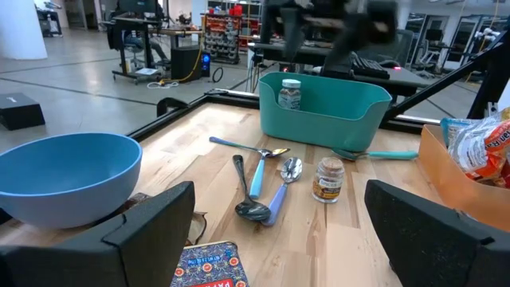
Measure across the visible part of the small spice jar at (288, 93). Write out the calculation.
Real size ≈ 4.7 cm
Opposite edges: (279, 93), (300, 94)
Size in pixels = √((300 − 279)² + (94 − 93)²) = 21 px
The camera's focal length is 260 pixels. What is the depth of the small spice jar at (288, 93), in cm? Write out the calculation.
Distance = focal length × real size ÷ size in pixels = 260 × 4.7 ÷ 21 = 58.2 cm
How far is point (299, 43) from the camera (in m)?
0.404
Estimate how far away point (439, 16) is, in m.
3.956
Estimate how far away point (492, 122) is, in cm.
39.5
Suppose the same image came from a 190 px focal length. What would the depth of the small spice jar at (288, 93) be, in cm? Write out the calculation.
Distance = focal length × real size ÷ size in pixels = 190 × 4.7 ÷ 21 = 42.5 cm
